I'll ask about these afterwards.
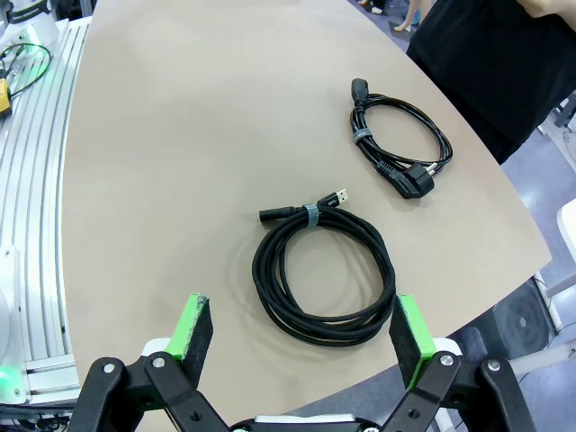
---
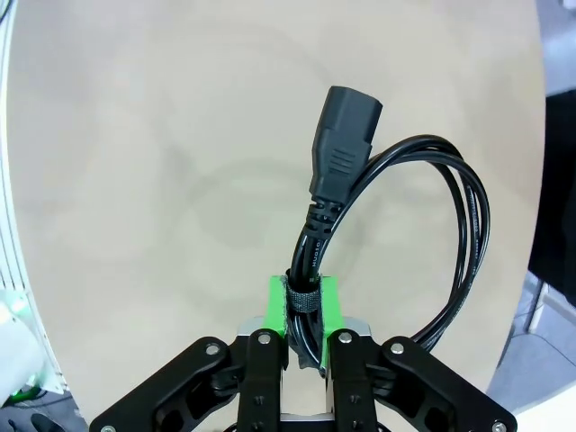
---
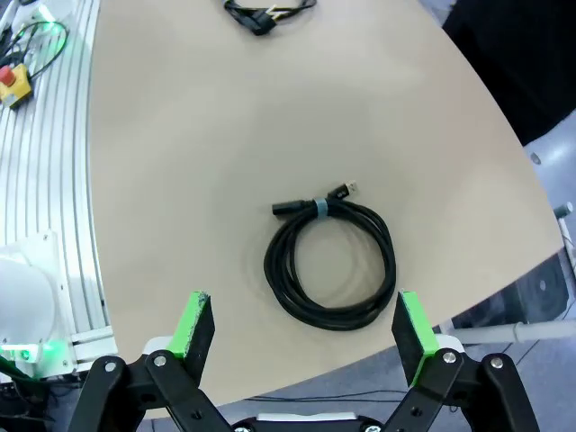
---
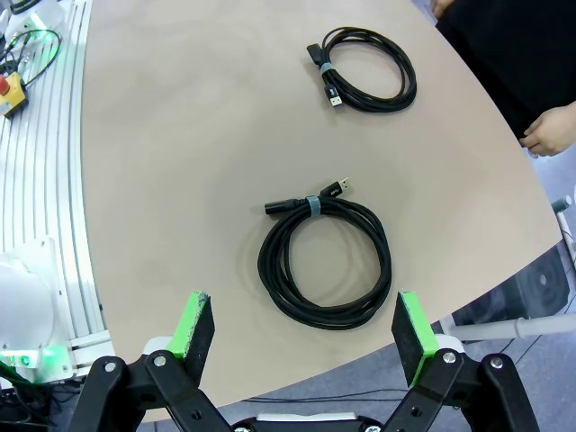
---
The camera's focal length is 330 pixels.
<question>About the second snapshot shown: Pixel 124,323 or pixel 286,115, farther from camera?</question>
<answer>Pixel 124,323.</answer>
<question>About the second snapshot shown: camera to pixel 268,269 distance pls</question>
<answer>30 cm.</answer>
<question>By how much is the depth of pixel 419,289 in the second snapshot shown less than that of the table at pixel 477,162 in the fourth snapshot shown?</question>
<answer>7 cm.</answer>
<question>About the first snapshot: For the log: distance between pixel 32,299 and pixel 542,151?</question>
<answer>319 cm.</answer>
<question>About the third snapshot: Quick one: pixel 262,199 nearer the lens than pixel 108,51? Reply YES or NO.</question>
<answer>YES.</answer>
